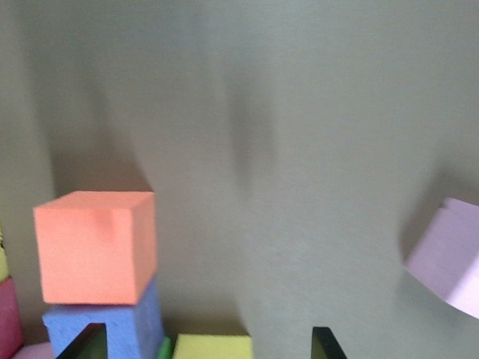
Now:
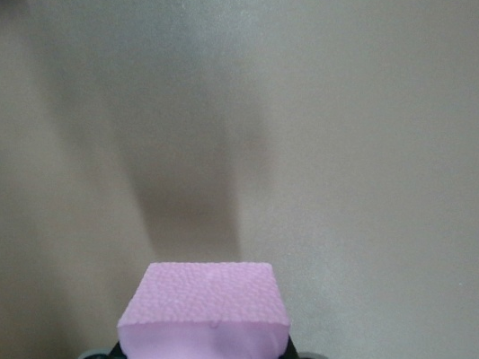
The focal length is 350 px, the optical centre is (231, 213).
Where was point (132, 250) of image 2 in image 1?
[412, 124]
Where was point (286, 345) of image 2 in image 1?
on the gripper
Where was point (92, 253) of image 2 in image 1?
[369, 119]
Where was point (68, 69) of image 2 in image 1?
out of view
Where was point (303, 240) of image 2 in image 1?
out of view
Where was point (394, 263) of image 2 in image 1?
out of view
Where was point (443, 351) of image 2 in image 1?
out of view
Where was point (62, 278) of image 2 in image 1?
[327, 141]
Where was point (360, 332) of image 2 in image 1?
out of view
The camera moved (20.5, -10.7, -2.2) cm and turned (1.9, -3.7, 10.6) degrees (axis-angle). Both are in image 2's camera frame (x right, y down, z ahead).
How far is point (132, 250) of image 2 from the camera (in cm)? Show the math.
Same point in image 1: (412, 124)
Lens distortion: small
With the camera's turn undone = (412, 124) rotated by (-1.9, 3.7, -10.6) degrees = (420, 99)
Parallax in x = 420 - 132 = 288 px
Pixels from centre = 420 - 231 = 189 px
Depth = (focal length * move right - pixels from centre * move ahead) / parallax = (350 * 20.5 - 189 * (-2.2)) / 288 = (7175 - (-415.8)) / 288 = 7590.8 / 288 = 26.4 cm
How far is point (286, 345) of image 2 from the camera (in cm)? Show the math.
Same point in image 1: it moves with the camera, so can't triangulate
Depth by eye ≈ 12.7 cm
